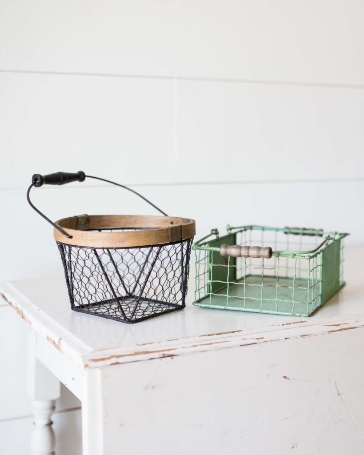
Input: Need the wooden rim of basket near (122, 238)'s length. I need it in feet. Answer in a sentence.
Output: The span of the wooden rim of basket near (122, 238) along its longest direction is 0.8 feet.
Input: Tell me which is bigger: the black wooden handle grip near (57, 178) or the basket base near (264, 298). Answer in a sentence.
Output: In reality, between the black wooden handle grip near (57, 178) and the basket base near (264, 298), the bigger object is the basket base.
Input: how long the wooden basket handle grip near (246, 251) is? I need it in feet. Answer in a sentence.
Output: Physically, the wooden basket handle grip near (246, 251) is about 0.3 feet in length.
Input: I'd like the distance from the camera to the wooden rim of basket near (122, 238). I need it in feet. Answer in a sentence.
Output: Along the camera's viewing axis, the wooden rim of basket near (122, 238) is 4.3 feet out.
